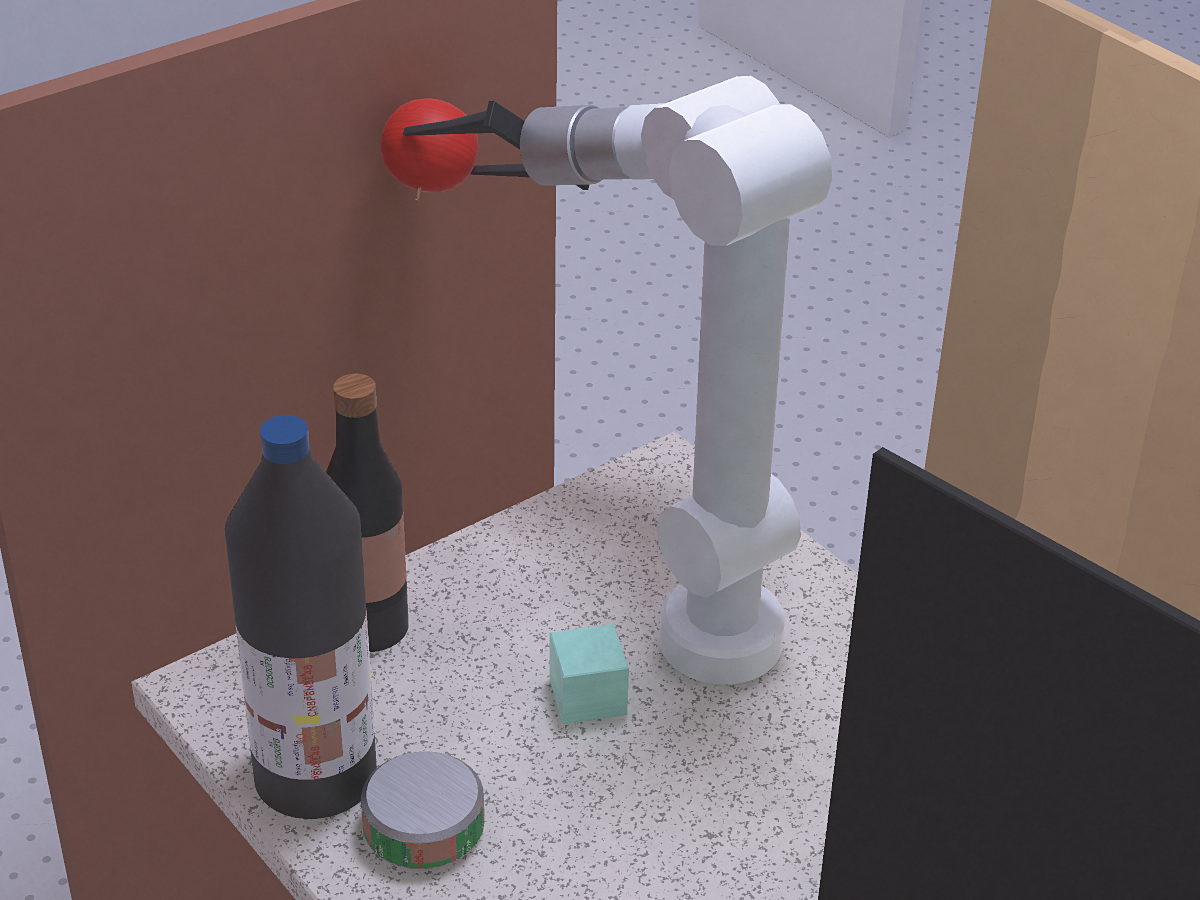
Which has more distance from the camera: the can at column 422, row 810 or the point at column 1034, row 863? the can at column 422, row 810
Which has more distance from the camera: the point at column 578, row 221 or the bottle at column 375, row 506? the point at column 578, row 221
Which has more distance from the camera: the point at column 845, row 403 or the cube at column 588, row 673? the point at column 845, row 403
